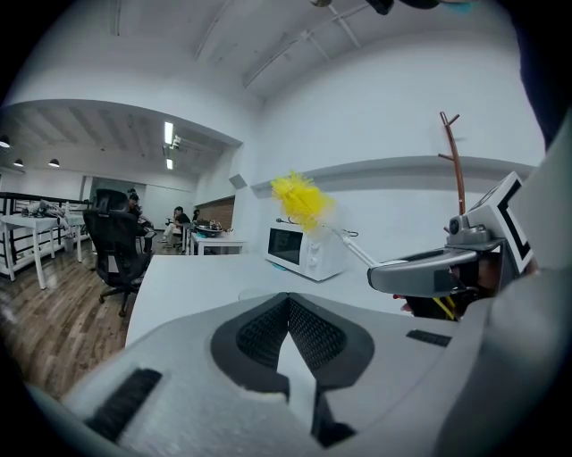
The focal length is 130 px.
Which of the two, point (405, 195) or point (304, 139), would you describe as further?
point (304, 139)

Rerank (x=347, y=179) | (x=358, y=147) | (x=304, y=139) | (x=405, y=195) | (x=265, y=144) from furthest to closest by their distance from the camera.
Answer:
(x=265, y=144) > (x=304, y=139) > (x=347, y=179) > (x=358, y=147) > (x=405, y=195)

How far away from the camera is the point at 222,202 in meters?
3.089

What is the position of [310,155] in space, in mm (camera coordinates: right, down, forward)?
(215, -649, 1109)

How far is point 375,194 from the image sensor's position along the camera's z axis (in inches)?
32.92

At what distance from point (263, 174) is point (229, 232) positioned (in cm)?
98.8

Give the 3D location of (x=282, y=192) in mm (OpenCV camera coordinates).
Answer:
(-5, -49, 181)

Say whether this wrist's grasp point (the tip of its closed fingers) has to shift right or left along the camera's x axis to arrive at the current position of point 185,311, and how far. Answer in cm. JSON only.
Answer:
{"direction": "left", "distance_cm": 26.9}

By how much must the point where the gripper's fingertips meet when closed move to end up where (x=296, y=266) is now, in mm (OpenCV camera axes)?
(41, 139, 545)

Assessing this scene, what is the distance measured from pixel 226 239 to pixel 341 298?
1.409 metres

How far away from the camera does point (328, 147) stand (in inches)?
38.78

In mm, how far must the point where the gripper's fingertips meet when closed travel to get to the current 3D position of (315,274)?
503

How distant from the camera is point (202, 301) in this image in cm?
32.9

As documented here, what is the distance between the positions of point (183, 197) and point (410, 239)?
739.9 cm

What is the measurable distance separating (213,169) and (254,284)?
4542 mm

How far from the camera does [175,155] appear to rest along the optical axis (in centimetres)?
364.0

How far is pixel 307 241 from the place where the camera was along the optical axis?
0.607 meters

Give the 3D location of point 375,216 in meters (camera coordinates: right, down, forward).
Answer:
(0.616, -0.081, 0.829)

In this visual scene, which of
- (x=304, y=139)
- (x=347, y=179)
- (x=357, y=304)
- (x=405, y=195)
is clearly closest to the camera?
(x=357, y=304)

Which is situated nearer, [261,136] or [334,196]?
[334,196]

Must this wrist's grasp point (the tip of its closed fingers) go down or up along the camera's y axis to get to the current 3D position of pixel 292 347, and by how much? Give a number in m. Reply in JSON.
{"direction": "down", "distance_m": 0.195}

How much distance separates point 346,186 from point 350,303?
87.4 centimetres

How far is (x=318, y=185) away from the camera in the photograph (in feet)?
3.889

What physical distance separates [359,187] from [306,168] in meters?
0.489

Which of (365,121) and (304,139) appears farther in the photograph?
(304,139)

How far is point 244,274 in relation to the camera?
1.947ft

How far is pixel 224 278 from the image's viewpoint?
1.698 ft
